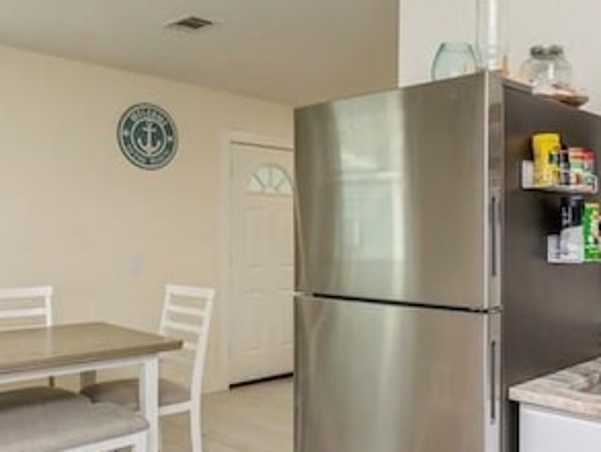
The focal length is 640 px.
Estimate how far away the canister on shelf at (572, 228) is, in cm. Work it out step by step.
Opposite edges: (572, 196), (570, 260)
Physical span ≈ 17.5 cm
Span in pixels = √((572 − 570)² + (260 − 196)²) = 64 px
Depth = focal length × physical span / span in pixels = 640 × 17.5 / 64 = 175.0 cm
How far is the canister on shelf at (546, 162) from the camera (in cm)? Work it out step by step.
Opposite edges: (546, 132), (546, 186)
Physical span ≈ 13.9 cm
Span in pixels = 186 − 132 = 54 px
Depth = focal length × physical span / span in pixels = 640 × 13.9 / 54 = 164.7 cm
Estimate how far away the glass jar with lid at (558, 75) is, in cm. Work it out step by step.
Opposite edges: (542, 45), (572, 105)
Physical span ≈ 20.8 cm
Span in pixels = √((572 − 542)² + (105 − 45)²) = 67 px
Depth = focal length × physical span / span in pixels = 640 × 20.8 / 67 = 198.7 cm
